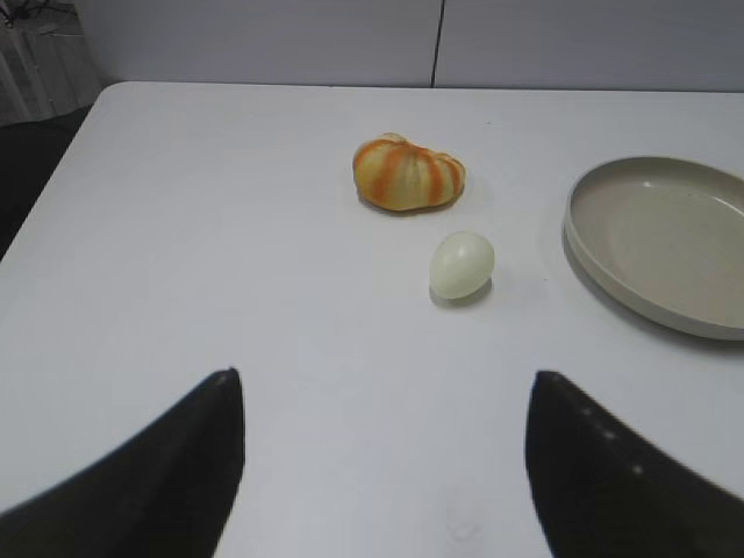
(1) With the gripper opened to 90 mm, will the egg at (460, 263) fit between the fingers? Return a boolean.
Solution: true
